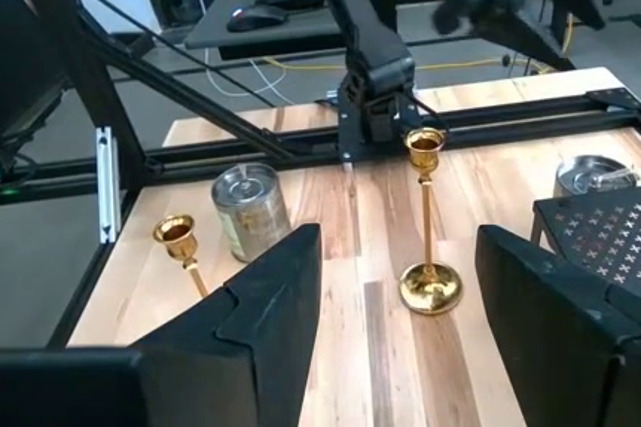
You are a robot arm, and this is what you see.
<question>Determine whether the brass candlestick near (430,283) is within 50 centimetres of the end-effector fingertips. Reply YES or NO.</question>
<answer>YES</answer>
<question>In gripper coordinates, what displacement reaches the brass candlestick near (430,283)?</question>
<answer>6.0 centimetres to the right, 24.2 centimetres down, 32.9 centimetres forward</answer>
